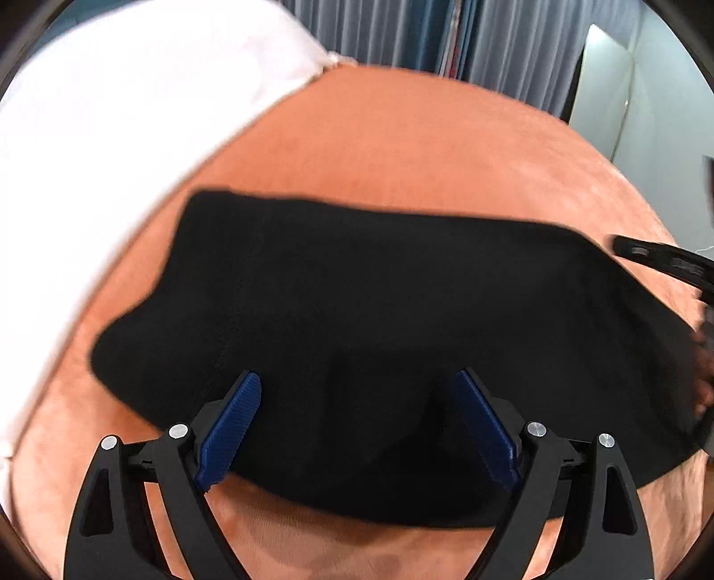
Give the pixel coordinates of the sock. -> I don't see the sock anywhere in the frame.
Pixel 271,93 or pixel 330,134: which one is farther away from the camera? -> Pixel 271,93
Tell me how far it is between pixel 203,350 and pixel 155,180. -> 23.9 centimeters
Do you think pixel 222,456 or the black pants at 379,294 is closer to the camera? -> Pixel 222,456
